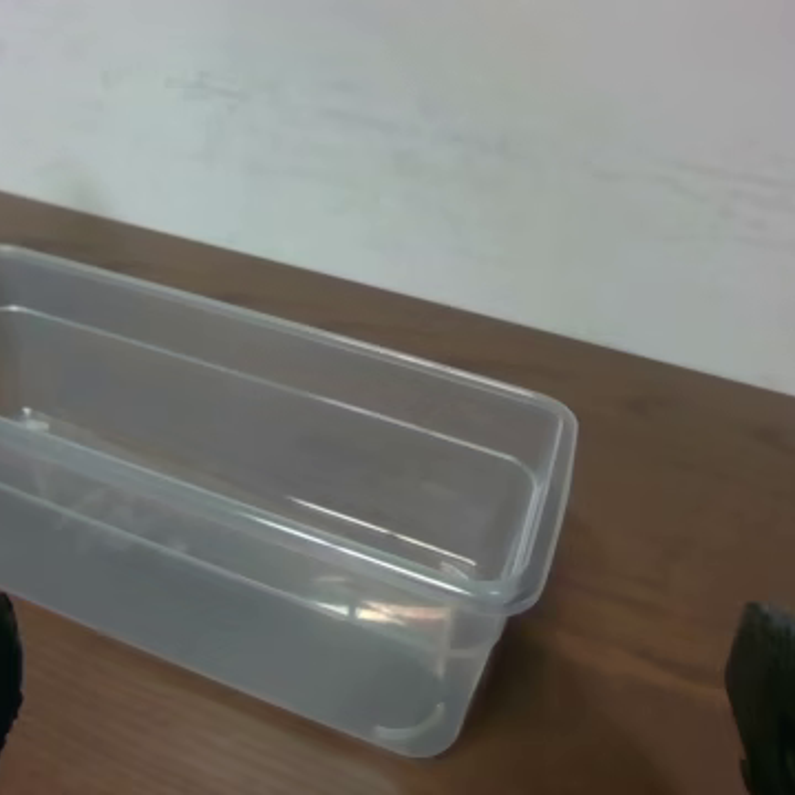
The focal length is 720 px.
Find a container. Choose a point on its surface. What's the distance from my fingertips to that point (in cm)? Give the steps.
Where the fingertips would meet: pixel (371, 657), depth ≈ 9.5 cm
Container: pixel (259, 515), depth ≈ 22.6 cm
Ahead = object depth - fingertip depth = 22.6 - 9.5 = 13.1 cm
Right of the fingertips ≈ -3.6 cm
Down from the fingertips ≈ 0.3 cm
Straight-line distance = √(ahead² + right² + down²) = √(13.1² + (-3.6)² + 0.3²) = 13.6 cm
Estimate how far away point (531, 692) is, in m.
0.293
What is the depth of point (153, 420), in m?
0.385
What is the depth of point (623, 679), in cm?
30.4
